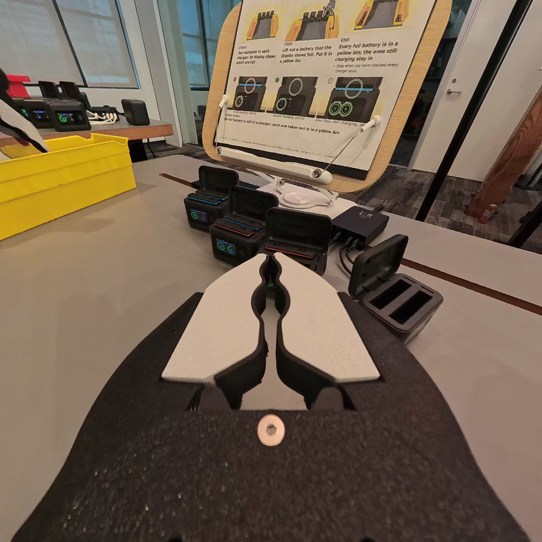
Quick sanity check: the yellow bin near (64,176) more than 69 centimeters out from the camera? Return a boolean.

False

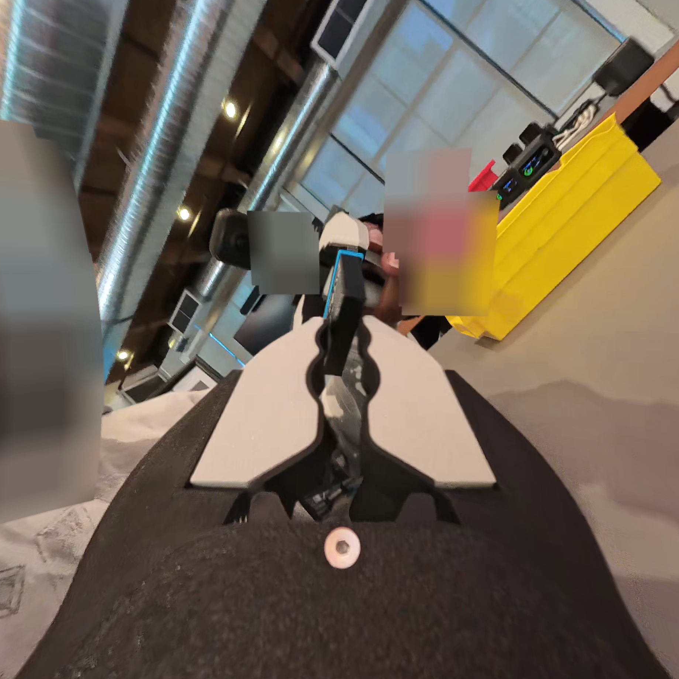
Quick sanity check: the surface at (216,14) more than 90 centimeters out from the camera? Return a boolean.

True

